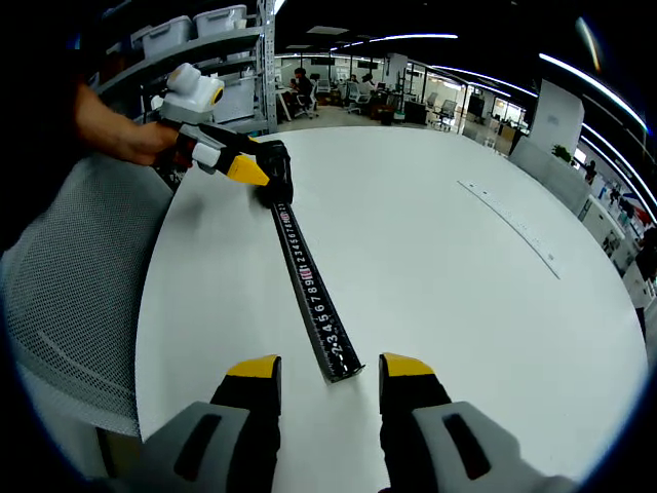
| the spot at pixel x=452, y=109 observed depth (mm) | 3982 |
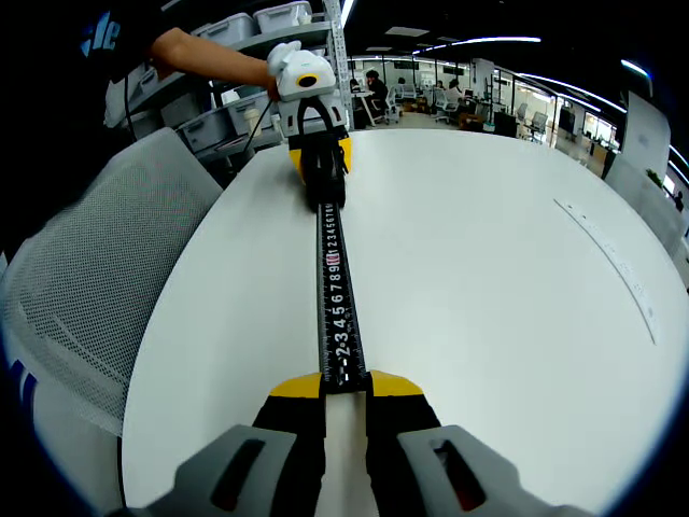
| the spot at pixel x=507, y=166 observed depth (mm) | 347 |
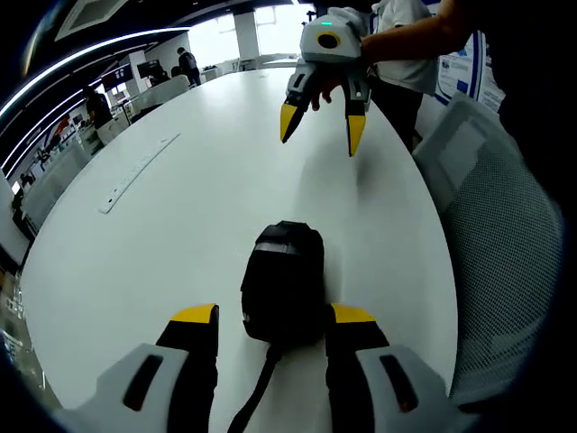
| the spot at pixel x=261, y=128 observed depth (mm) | 396 |
